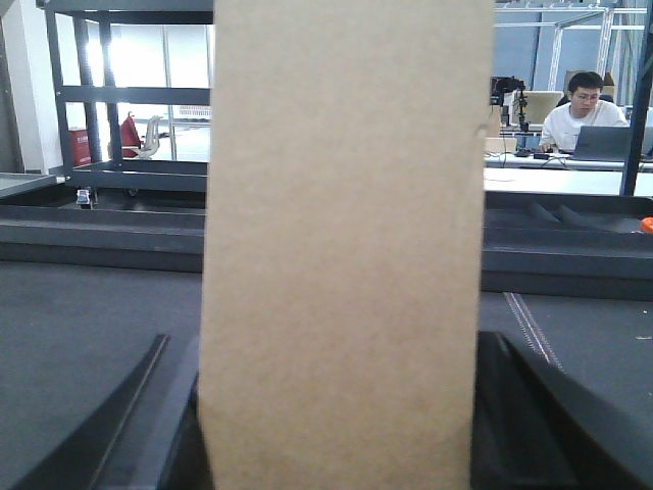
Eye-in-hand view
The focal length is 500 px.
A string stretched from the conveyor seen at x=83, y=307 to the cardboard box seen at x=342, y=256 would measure 874 millimeters.
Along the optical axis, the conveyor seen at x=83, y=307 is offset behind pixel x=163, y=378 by 758 millimeters.
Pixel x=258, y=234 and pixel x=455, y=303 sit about 38 millimeters from each other.
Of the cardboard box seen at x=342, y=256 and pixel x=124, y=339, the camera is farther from pixel x=124, y=339.
